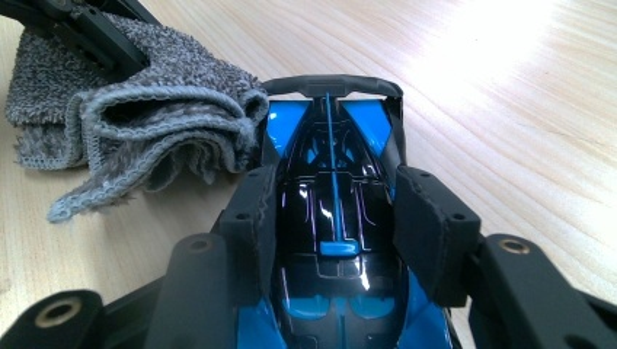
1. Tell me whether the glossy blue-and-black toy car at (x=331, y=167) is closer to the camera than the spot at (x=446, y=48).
Yes.
